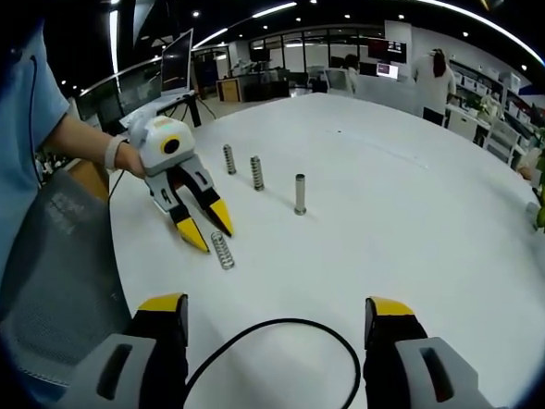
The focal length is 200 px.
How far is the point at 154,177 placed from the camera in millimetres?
232

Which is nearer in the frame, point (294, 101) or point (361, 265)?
point (361, 265)

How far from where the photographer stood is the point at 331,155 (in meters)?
0.395

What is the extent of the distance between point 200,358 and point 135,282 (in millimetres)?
138

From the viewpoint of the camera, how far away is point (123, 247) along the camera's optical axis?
247 millimetres

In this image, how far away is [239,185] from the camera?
33.9 centimetres

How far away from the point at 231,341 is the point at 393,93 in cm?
129.9

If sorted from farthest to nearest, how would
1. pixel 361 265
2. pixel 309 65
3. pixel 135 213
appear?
pixel 309 65 > pixel 135 213 > pixel 361 265

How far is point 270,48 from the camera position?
4.523 metres

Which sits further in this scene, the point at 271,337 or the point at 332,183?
the point at 332,183

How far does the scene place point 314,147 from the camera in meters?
0.431

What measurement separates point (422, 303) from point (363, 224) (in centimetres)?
13.3

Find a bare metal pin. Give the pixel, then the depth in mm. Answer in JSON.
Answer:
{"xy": [300, 193], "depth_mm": 249}

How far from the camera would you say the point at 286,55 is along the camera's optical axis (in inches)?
179.67

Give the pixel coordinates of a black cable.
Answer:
(288,321)

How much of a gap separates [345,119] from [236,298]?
0.637m

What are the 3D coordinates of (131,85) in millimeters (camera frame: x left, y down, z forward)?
(3955, -3439, 3703)

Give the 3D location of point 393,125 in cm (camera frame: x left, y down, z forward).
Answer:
(-43.5, -29.2, 56.9)

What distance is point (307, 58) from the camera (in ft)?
14.584

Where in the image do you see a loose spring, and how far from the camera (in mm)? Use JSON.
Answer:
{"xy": [221, 250], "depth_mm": 224}
